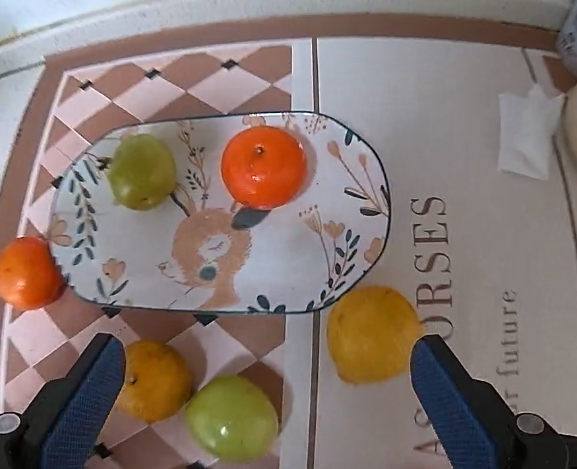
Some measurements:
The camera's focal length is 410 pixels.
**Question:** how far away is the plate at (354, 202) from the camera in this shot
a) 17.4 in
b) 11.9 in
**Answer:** b

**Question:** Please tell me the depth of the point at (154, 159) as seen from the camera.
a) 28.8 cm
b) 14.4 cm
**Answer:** a

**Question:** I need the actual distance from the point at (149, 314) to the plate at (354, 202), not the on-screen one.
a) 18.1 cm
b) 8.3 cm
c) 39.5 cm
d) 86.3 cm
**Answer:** a

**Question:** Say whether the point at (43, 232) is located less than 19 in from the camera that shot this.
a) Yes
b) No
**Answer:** a

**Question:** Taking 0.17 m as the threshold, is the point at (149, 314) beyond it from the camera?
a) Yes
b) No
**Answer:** a

